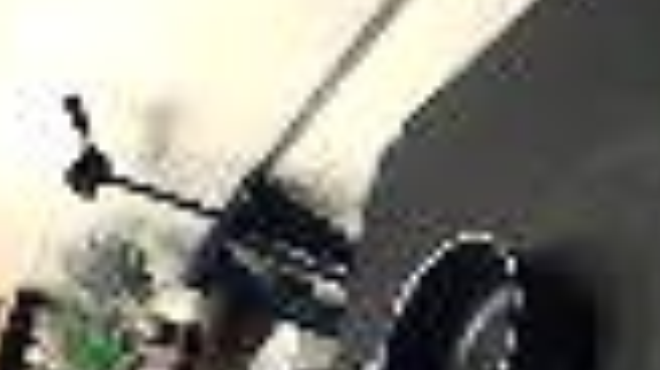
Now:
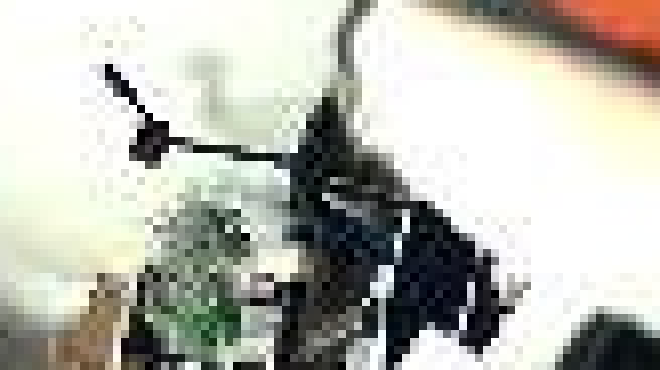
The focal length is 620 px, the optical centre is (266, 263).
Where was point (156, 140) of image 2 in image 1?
[94, 174]
